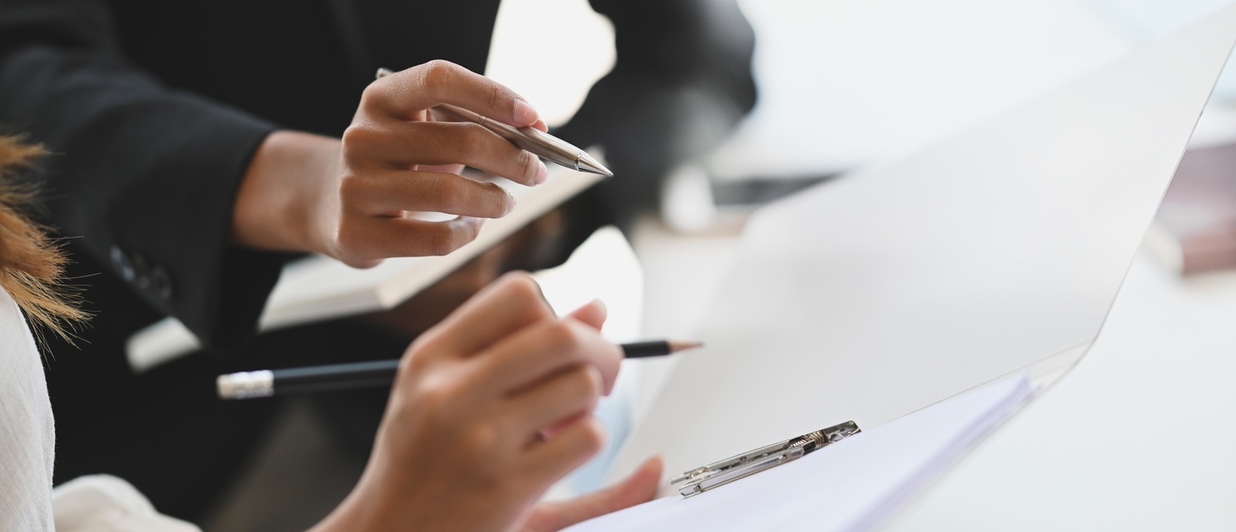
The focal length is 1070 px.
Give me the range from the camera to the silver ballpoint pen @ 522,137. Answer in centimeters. About 38.1 cm from the camera.
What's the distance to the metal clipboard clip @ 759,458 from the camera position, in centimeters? 39.7 cm, roughly.
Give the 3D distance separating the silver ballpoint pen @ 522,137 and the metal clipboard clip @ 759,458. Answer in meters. About 0.147 m apart.
